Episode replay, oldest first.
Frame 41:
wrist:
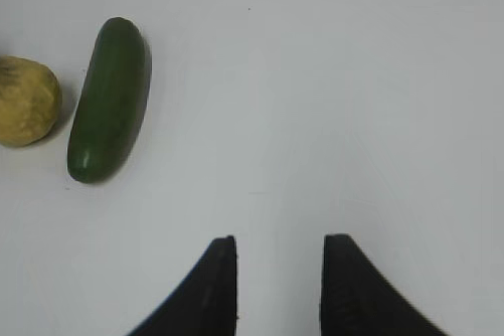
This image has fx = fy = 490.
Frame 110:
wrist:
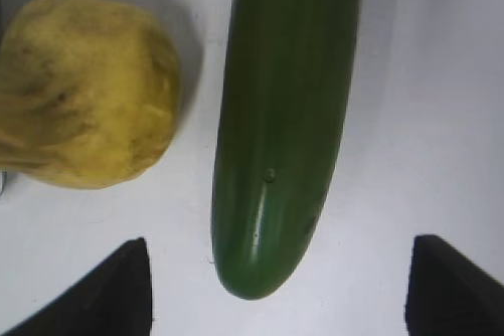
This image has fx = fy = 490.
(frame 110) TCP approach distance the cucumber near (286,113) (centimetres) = 7
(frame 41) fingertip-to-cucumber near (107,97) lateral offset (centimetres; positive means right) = -13
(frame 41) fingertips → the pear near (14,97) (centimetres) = 35
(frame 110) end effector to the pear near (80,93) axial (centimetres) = 6
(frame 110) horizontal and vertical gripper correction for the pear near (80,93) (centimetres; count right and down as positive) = [-6, -3]
